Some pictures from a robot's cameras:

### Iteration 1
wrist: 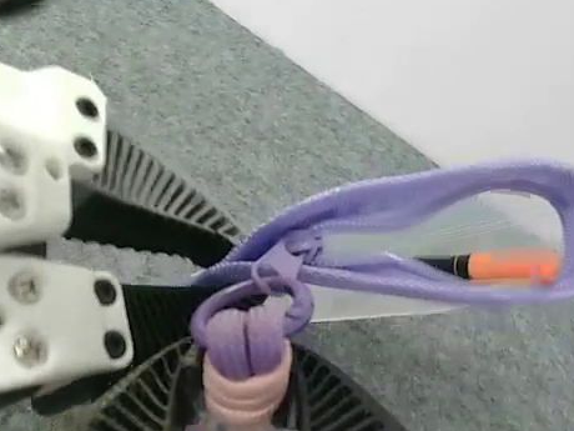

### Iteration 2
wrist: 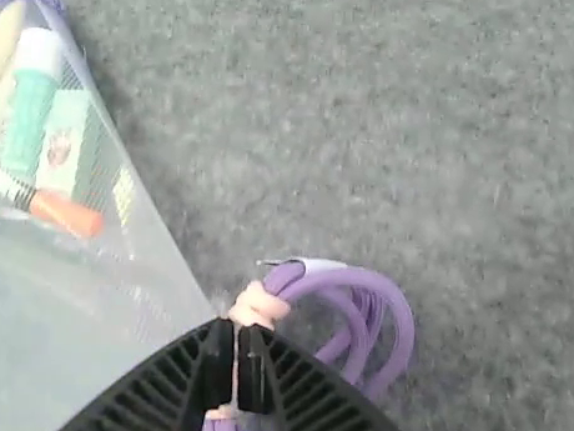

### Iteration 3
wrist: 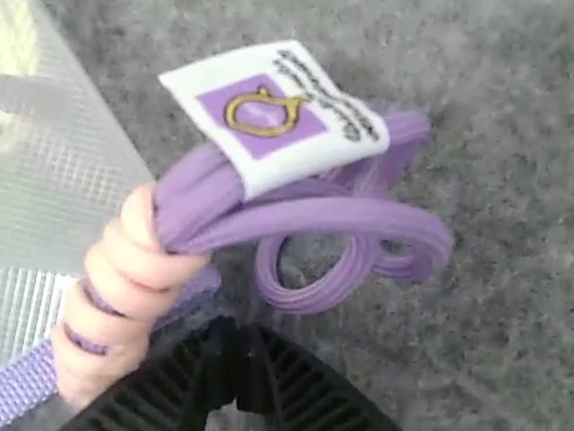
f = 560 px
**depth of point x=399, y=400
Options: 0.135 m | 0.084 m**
0.135 m

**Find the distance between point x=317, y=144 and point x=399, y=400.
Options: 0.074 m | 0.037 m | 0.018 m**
0.074 m

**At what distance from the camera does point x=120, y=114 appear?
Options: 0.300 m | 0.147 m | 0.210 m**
0.147 m

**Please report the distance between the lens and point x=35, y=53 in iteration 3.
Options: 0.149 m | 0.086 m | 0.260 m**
0.149 m

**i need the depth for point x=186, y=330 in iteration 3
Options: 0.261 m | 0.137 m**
0.137 m

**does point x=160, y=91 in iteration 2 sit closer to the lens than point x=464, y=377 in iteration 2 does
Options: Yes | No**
No

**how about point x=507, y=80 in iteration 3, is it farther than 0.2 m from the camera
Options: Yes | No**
No

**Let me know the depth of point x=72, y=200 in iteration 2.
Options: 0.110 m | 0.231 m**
0.231 m

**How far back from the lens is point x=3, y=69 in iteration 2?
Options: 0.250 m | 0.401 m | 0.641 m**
0.250 m

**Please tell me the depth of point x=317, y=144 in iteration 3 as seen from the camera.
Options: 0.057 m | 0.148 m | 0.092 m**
0.092 m

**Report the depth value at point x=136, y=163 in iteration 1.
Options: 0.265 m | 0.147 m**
0.147 m

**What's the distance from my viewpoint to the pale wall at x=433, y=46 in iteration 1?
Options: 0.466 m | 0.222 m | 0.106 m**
0.466 m

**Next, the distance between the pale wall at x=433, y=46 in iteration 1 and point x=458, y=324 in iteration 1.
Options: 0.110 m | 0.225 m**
0.225 m

